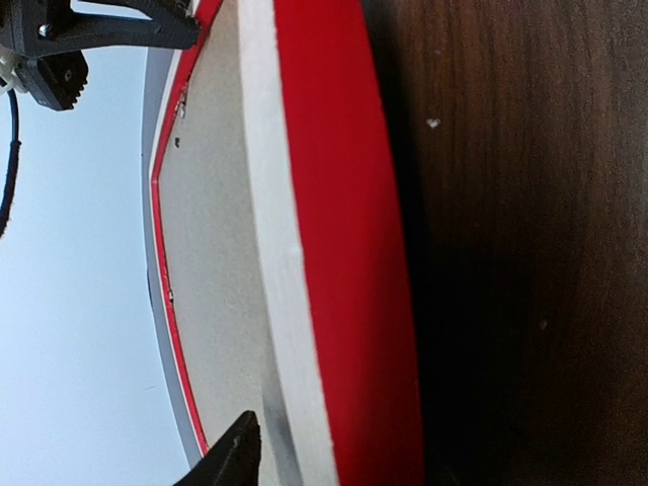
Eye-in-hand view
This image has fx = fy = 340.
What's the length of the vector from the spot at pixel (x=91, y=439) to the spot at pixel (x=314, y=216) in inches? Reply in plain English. Around 30.3 inches.
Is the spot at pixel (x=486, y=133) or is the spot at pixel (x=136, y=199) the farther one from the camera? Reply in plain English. The spot at pixel (x=136, y=199) is the more distant one.
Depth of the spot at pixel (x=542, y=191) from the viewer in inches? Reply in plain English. Maybe 2.7 inches.
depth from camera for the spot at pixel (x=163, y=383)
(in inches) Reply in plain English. 23.5 inches or so.
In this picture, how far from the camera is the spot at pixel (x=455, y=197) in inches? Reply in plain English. About 3.4 inches from the camera.
